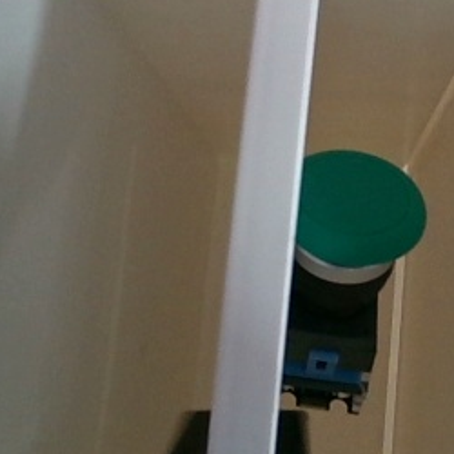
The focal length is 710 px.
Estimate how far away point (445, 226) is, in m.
0.27
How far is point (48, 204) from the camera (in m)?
0.19
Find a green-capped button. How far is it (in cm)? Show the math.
Location: (362, 209)
Endpoints: (361, 153), (361, 266)
Size in the image = 266 - 153 = 113 px
True size ≈ 3.0 cm
Distance = focal length * true size / size in the image = 710 * 3.0 / 113 = 18.8 cm
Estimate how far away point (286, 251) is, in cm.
13.4
